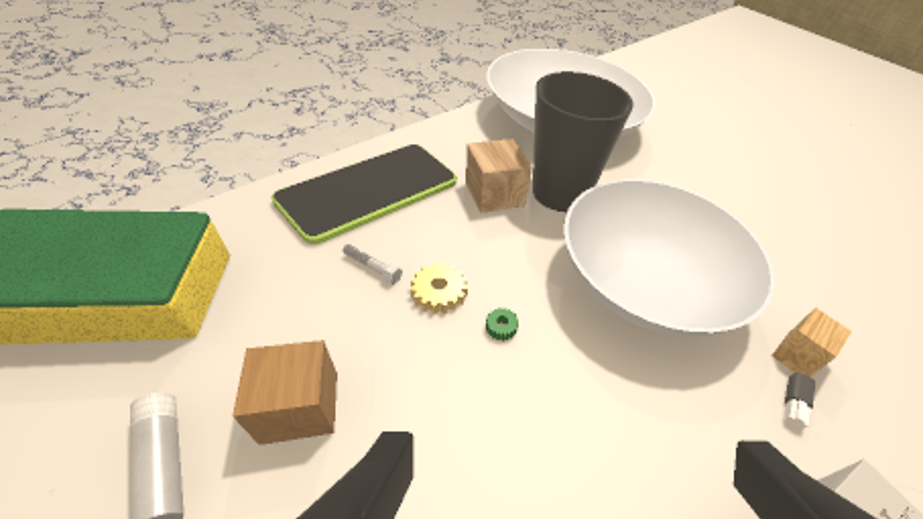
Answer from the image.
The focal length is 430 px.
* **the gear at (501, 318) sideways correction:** 0.029 meters to the left
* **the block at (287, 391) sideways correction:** 0.129 meters to the left
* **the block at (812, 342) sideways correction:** 0.182 meters to the right
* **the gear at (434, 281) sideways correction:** 0.078 meters to the left
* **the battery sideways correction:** 0.185 meters to the left
